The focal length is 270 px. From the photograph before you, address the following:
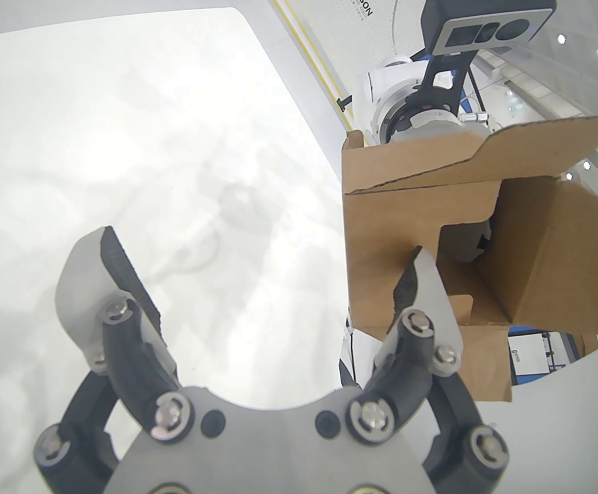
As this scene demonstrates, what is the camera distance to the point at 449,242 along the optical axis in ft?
0.543

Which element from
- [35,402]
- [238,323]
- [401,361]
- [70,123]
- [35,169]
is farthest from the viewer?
[238,323]

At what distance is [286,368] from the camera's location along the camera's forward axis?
37.6cm

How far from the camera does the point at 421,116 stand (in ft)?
0.760

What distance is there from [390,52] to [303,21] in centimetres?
88.1

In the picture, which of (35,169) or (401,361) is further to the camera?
(35,169)

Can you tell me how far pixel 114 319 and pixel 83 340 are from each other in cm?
1.2

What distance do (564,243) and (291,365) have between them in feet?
1.137

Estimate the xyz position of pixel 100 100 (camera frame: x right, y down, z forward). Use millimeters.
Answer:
(-198, -146, 237)

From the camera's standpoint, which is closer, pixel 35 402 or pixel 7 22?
pixel 35 402

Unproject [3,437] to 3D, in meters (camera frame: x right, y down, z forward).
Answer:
(-0.180, 0.118, 0.135)

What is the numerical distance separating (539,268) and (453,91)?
18.9cm

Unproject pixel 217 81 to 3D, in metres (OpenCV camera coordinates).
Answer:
(-0.127, -0.261, 0.397)

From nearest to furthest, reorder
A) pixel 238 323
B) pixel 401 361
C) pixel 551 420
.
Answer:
pixel 401 361 → pixel 238 323 → pixel 551 420

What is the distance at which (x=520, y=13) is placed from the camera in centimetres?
14.1

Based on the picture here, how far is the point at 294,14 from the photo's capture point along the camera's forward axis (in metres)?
2.428

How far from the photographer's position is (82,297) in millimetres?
72

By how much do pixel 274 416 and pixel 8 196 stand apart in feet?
0.798

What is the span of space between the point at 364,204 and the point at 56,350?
22.6cm

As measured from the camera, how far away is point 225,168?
36.6 centimetres

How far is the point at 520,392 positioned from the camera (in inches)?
17.01

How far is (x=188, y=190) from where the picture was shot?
0.997 ft

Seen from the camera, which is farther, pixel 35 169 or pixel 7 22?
pixel 7 22
